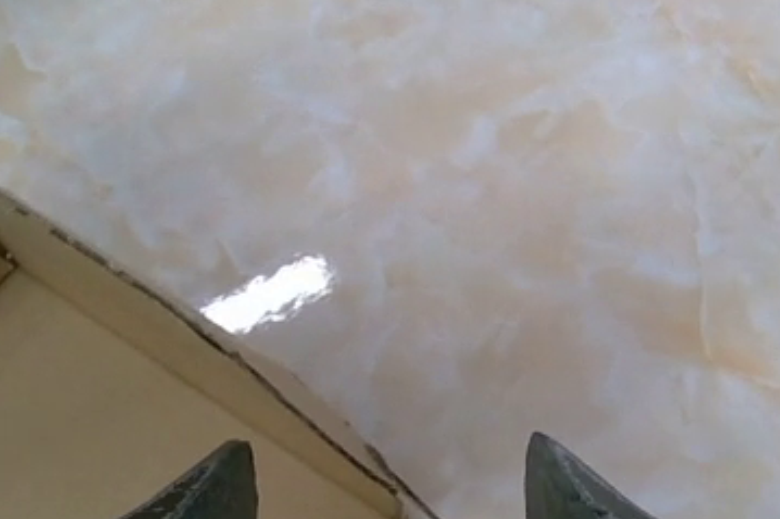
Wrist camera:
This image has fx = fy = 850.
The forward distance from the fingertips along the gripper's pointing direction to the box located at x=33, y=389 is 5 in.
The lateral move that lines the hand up with the box is 6 in to the left.
